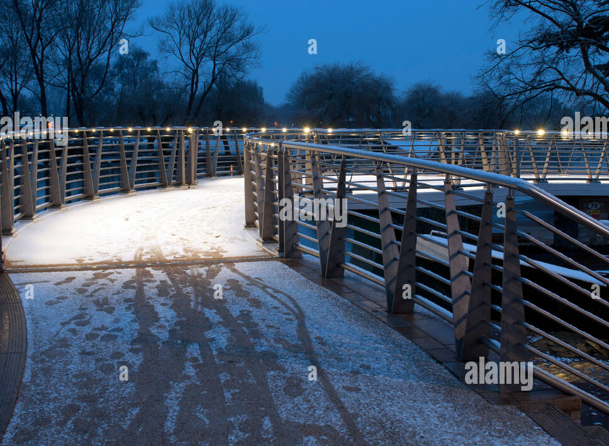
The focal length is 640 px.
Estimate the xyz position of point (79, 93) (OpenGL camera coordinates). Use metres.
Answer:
(-14.40, 8.31, -41.66)

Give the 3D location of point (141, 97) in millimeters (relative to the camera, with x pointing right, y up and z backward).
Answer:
(-12223, 9436, -48666)

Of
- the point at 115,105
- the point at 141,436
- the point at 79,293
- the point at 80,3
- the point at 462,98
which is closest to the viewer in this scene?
the point at 141,436

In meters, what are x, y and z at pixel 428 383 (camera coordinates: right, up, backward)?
(0.72, -0.93, -3.70)

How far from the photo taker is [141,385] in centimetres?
365

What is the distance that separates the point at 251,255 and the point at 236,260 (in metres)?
0.30

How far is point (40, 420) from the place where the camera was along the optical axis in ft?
10.5

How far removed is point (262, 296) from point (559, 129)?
102ft

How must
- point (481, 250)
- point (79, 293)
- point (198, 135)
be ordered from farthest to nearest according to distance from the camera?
point (198, 135) > point (79, 293) > point (481, 250)

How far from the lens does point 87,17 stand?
1584 inches

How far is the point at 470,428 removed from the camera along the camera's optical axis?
3113 mm

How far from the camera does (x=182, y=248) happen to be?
25.9 ft

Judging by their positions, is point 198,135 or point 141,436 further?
point 198,135

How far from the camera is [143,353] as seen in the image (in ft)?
13.7

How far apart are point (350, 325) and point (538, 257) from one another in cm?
1599

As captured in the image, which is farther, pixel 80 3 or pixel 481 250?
pixel 80 3

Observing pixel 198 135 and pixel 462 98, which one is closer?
pixel 198 135

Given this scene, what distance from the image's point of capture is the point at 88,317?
497cm

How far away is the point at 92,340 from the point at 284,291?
1.89 meters

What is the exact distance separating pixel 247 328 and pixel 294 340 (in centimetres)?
45

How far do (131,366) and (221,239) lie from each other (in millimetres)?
4610

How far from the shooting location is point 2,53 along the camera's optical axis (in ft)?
125

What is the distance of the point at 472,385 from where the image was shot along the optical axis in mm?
3645
